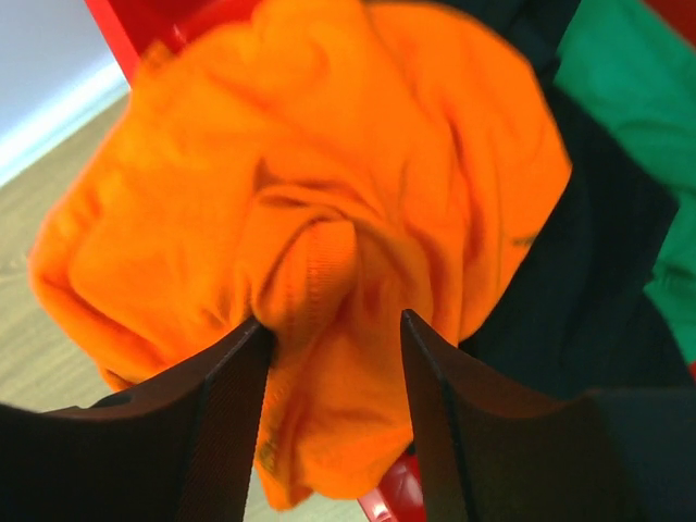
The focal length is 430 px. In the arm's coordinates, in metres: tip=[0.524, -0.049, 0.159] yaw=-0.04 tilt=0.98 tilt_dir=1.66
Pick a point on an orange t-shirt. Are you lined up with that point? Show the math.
Orange t-shirt: at (326, 196)
Where the gripper would land, going straight down: (333, 319)
Gap right in the picture ≈ -0.002 m
Gap up in the picture ≈ 0.045 m
Picture right, in the arm's axes = (cos(yaw), sin(yaw)) = (cos(-0.04), sin(-0.04)) = (0.999, -0.040)
Picture up, in the arm's axes = (-sin(yaw), cos(yaw)) = (0.040, 0.999)
Move = gap right · picture right + gap up · picture up = -0.002 · (0.999, -0.040) + 0.045 · (0.040, 0.999) = (0.000, 0.045) m
Target = tip + move = (0.524, -0.049) + (0.000, 0.045) = (0.524, -0.004) m
Length of the move = √(0.000² + 0.045²) = 0.045 m
Lined up (within 0.02 m)? 0.045 ≥ 0.02, so no
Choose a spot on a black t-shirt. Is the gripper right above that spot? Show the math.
Black t-shirt: at (587, 273)
Where the gripper would land, going straight down: (333, 319)
Gap right in the picture ≈ 0.109 m
Gap up in the picture ≈ 0.018 m
Picture right, in the arm's axes = (cos(yaw), sin(yaw)) = (cos(-0.04), sin(-0.04)) = (0.999, -0.040)
Picture up, in the arm's axes = (-sin(yaw), cos(yaw)) = (0.040, 0.999)
Move = gap right · picture right + gap up · picture up = 0.109 · (0.999, -0.040) + 0.018 · (0.040, 0.999) = (0.110, 0.014) m
Target = tip + move = (0.524, -0.049) + (0.110, 0.014) = (0.634, -0.035) m
Length of the move = √(0.110² + 0.014²) = 0.111 m
Lined up (within 0.02 m)? 0.111 ≥ 0.02, so no
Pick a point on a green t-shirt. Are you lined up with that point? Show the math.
Green t-shirt: at (642, 87)
Where the gripper would land, going straight down: (333, 319)
Gap right in the picture ≈ 0.151 m
Gap up in the picture ≈ 0.122 m
Picture right, in the arm's axes = (cos(yaw), sin(yaw)) = (cos(-0.04), sin(-0.04)) = (0.999, -0.040)
Picture up, in the arm's axes = (-sin(yaw), cos(yaw)) = (0.040, 0.999)
Move = gap right · picture right + gap up · picture up = 0.151 · (0.999, -0.040) + 0.122 · (0.040, 0.999) = (0.156, 0.116) m
Target = tip + move = (0.524, -0.049) + (0.156, 0.116) = (0.680, 0.067) m
Length of the move = √(0.156² + 0.116²) = 0.194 m
Lined up (within 0.02 m)? 0.194 ≥ 0.02, so no
